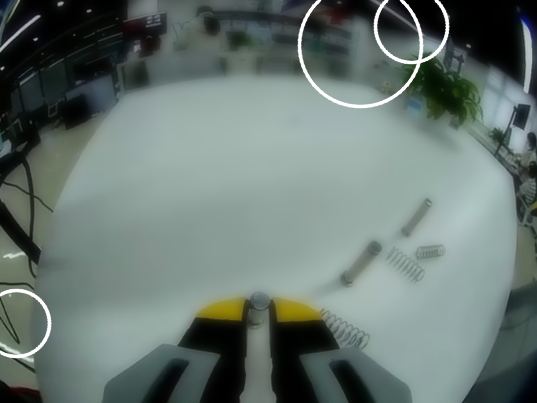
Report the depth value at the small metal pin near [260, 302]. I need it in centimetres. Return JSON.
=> {"result_cm": 10.6}
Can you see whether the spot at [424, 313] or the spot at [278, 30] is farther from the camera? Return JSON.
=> {"result": "spot at [278, 30]"}
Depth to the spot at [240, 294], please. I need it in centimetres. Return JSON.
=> {"result_cm": 16.4}
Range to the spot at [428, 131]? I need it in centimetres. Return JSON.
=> {"result_cm": 62.2}
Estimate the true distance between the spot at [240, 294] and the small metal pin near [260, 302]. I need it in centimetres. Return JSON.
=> {"result_cm": 6.6}
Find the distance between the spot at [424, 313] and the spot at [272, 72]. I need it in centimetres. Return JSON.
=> {"result_cm": 304.7}
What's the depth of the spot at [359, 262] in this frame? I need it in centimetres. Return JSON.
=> {"result_cm": 15.2}
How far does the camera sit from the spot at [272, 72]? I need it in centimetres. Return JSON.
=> {"result_cm": 249.7}
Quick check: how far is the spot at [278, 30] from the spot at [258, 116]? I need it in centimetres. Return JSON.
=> {"result_cm": 538.0}
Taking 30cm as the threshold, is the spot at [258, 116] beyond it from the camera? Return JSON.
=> {"result": true}
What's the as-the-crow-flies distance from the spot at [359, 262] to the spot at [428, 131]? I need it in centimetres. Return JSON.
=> {"result_cm": 82.8}
